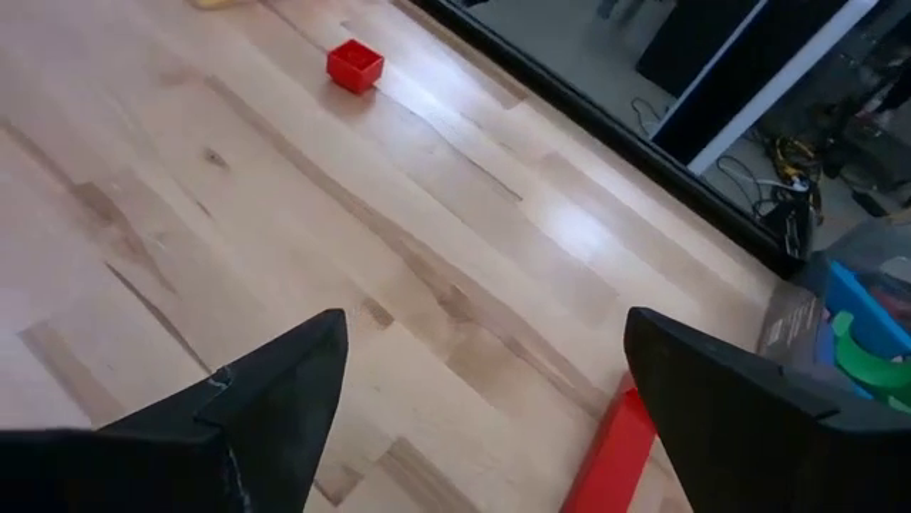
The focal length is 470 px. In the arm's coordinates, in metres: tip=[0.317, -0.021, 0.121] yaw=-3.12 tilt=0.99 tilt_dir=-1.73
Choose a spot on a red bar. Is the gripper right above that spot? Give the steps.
Red bar: at (614, 455)
Going straight down, the gripper lands at: (399, 454)
Error right in the picture ≈ 0.110 m
Error up in the picture ≈ 0.004 m
Picture right, in the arm's axes = (cos(yaw), sin(yaw)) = (cos(-3.12), sin(-3.12)) = (-1.000, -0.022)
Picture up, in the arm's axes = (-sin(yaw), cos(yaw)) = (0.022, -1.000)
Move = error right × picture right + error up × picture up = 0.110 × (-1.000, -0.022) + 0.004 × (0.022, -1.000) = (-0.110, -0.006) m
Target = tip + move = (0.317, -0.021) + (-0.110, -0.006) = (0.207, -0.027) m
Distance to move = √((-0.110)² + (-0.006)²) = 0.110 m
Lined up (within 0.02 m)? 0.110 ≥ 0.02, so no
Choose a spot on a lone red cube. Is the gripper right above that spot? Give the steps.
Lone red cube: at (356, 64)
Going straight down, the gripper lands at: (399, 454)
Error right in the picture ≈ -0.055 m
Error up in the picture ≈ 0.276 m
Picture right, in the arm's axes = (cos(yaw), sin(yaw)) = (cos(-3.12), sin(-3.12)) = (-1.000, -0.022)
Picture up, in the arm's axes = (-sin(yaw), cos(yaw)) = (0.022, -1.000)
Move = error right × picture right + error up × picture up = -0.055 × (-1.000, -0.022) + 0.276 × (0.022, -1.000) = (0.061, -0.275) m
Target = tip + move = (0.317, -0.021) + (0.061, -0.275) = (0.378, -0.296) m
Distance to move = √(0.061² + (-0.275)²) = 0.282 m
Lined up (within 0.02 m)? 0.282 ≥ 0.02, so no
